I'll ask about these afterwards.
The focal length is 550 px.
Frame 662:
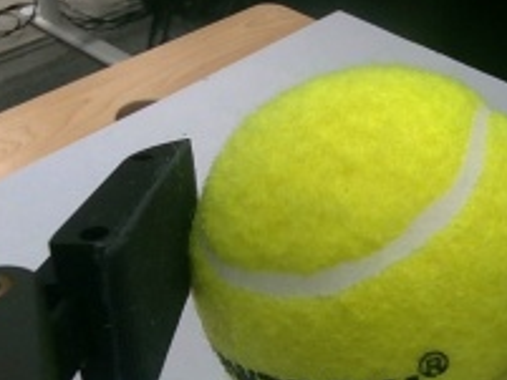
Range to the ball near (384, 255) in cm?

~6.2 cm.

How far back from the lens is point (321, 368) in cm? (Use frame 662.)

~6.6 cm.

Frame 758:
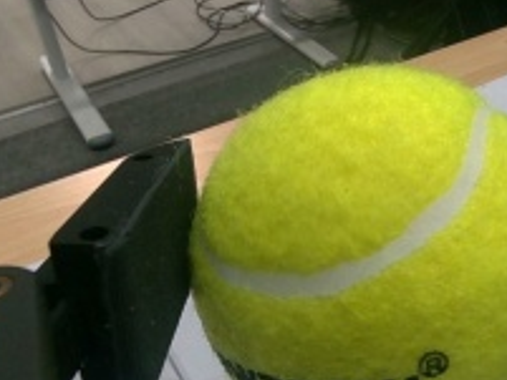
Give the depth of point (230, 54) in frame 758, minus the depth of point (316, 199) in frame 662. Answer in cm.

196.1 cm.

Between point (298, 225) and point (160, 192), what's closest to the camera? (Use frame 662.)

Point (298, 225).

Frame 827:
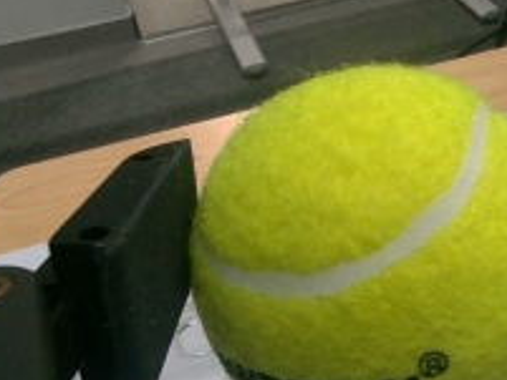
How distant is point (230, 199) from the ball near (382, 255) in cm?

~2.3 cm.

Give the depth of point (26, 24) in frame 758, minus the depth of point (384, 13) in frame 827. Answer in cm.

42.5 cm.

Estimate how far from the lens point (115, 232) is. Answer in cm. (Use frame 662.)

~7.8 cm.

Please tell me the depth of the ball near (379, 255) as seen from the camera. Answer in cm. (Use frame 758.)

~6.2 cm.

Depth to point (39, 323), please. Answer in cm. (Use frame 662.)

~7.0 cm.

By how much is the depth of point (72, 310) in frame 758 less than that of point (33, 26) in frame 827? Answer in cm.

170.9 cm.

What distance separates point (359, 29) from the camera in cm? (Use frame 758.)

~209.4 cm.

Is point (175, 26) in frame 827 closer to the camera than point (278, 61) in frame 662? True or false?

False.

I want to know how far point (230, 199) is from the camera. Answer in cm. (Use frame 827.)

~7.6 cm.

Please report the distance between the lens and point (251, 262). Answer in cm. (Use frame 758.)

~7.1 cm.

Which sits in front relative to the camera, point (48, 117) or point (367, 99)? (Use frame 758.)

Point (367, 99).

